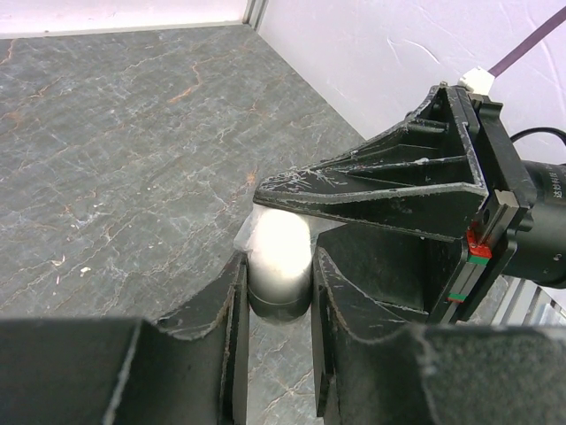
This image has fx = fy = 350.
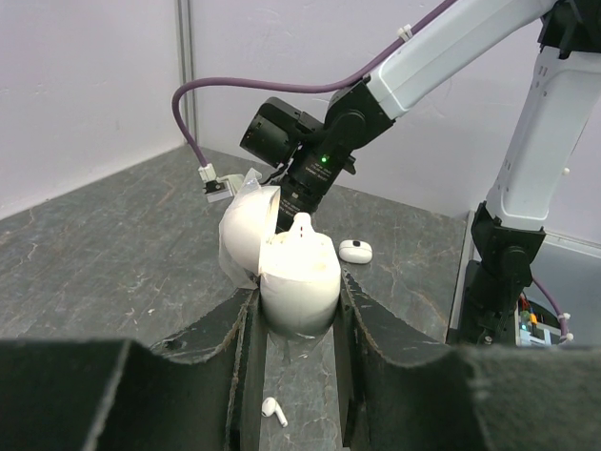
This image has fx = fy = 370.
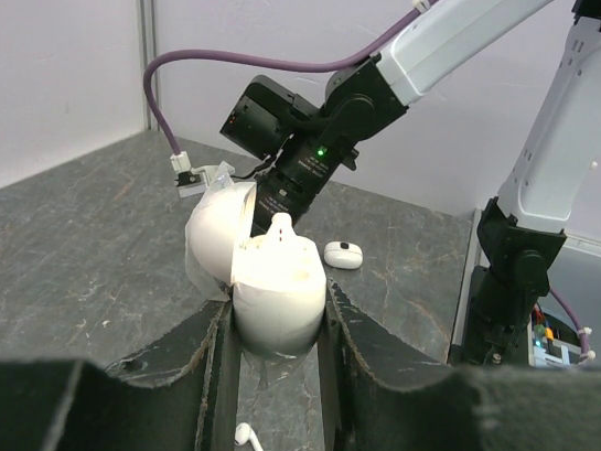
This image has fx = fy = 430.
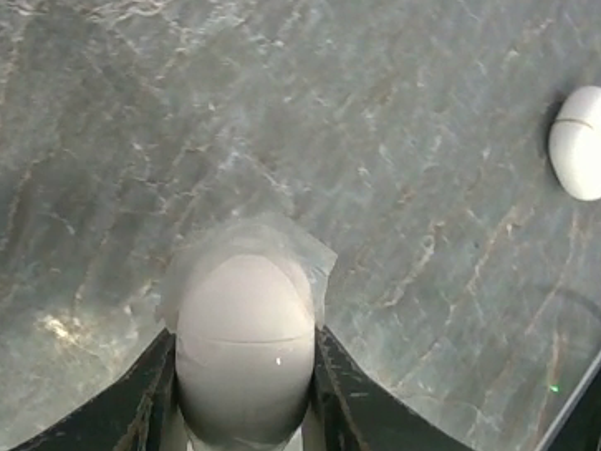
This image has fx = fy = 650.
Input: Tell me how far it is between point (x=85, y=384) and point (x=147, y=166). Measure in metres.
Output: 0.060
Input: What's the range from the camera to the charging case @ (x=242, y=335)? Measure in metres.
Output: 0.102
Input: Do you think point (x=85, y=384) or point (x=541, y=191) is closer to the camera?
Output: point (x=85, y=384)
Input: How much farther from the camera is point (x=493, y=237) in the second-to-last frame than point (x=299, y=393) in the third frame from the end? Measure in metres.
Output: 0.081
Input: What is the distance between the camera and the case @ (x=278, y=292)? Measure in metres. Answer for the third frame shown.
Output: 0.101
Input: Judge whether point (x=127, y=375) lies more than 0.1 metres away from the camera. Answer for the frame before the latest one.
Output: no
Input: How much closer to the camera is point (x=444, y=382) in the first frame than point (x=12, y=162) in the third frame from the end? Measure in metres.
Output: 0.606
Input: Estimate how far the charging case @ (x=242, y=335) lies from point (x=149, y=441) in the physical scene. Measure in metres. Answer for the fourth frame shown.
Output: 0.025
